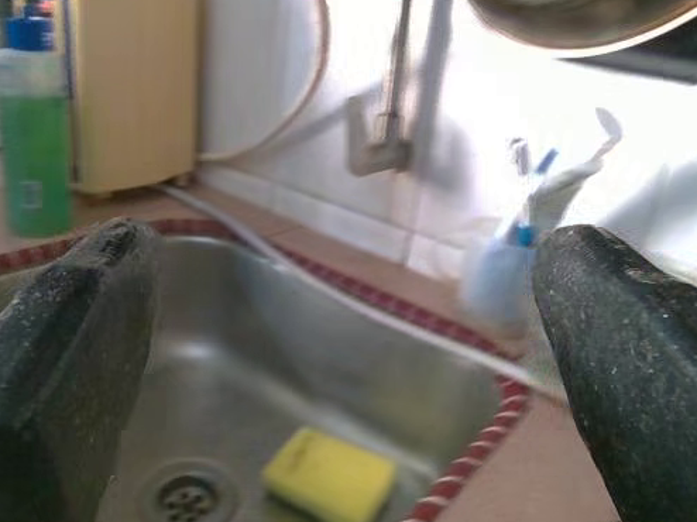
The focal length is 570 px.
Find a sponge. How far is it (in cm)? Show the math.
Location: (330, 477)
Edge pixels: (279, 450), (384, 507)
Size in pixels = sqrt((384 - 279)^2 + (507 - 450)^2) = 119 px
True size ≈ 10.0 cm
Depth = focal length * true size / size in pixels = 570 * 10.0 / 119 = 47.9 cm
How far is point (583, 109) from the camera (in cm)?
43.4
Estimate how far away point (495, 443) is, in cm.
33.3
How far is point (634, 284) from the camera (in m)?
0.074
